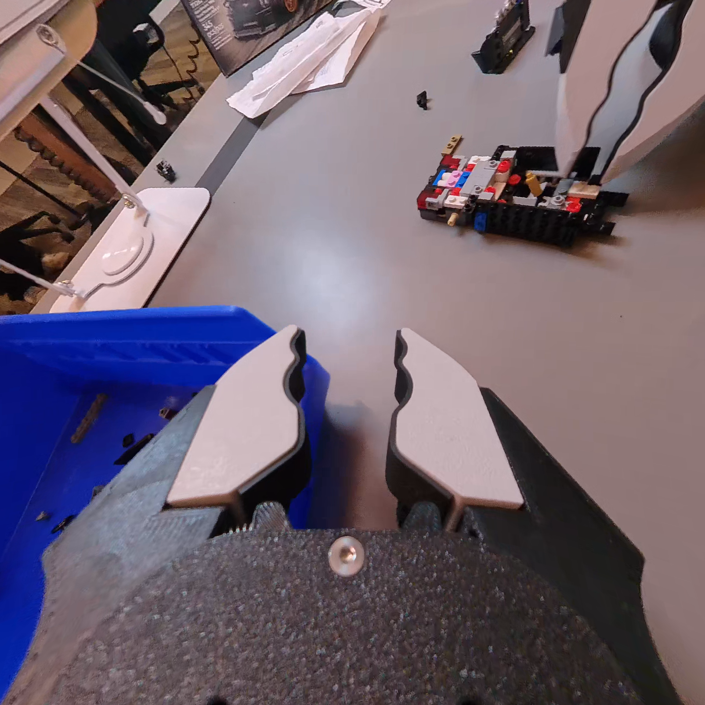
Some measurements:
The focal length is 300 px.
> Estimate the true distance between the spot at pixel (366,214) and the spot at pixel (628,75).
Approximately 0.228 m.
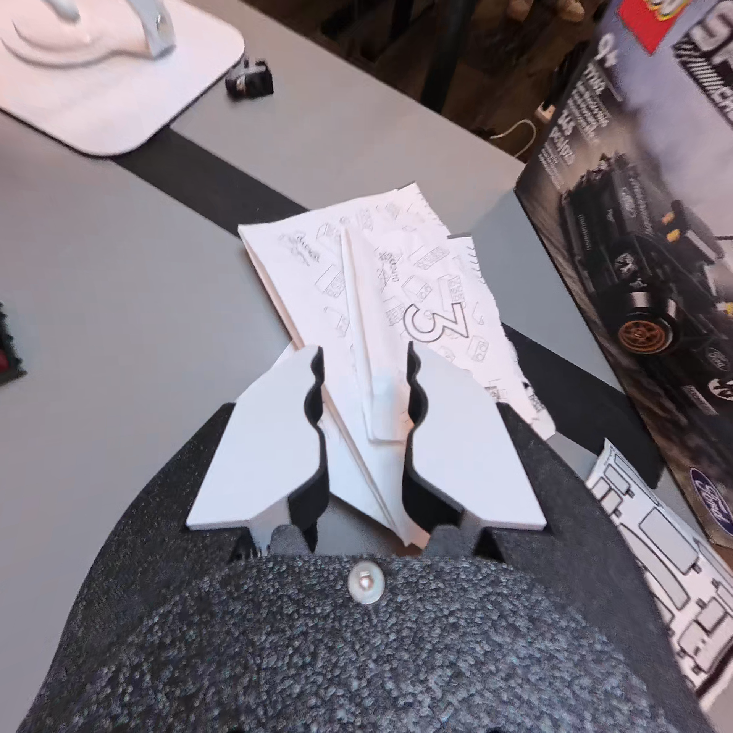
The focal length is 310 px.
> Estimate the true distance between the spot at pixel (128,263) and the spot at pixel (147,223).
Approximately 0.031 m.
